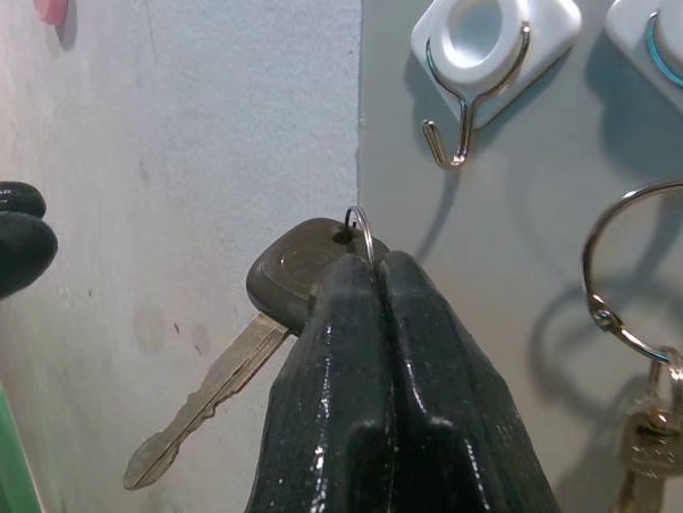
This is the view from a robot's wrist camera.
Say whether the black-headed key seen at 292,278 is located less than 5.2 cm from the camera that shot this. nope
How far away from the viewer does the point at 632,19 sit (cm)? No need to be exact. 10
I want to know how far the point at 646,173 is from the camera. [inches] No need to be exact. 4
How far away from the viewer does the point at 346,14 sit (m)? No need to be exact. 0.17
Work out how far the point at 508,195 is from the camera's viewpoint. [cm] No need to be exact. 13
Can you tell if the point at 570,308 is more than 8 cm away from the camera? yep
